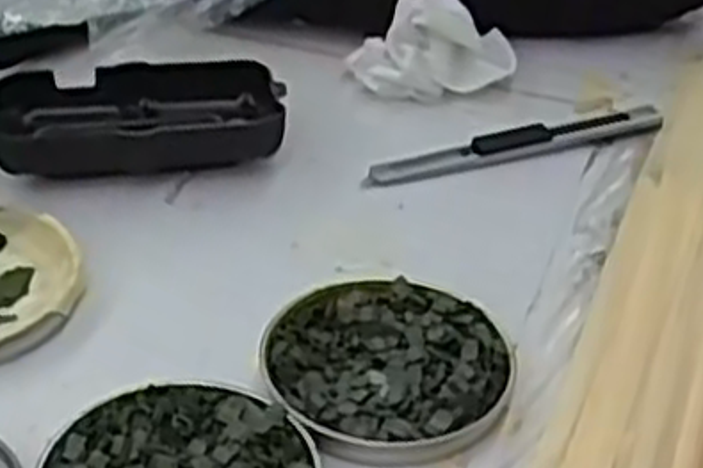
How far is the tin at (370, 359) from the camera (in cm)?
37.9
